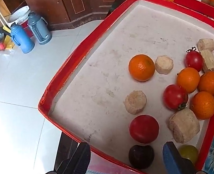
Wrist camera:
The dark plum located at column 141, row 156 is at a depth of 14.4 cm.
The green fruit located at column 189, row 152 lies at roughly 14.0 cm from the camera.
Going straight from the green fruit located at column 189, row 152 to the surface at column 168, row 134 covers 3.5 cm.
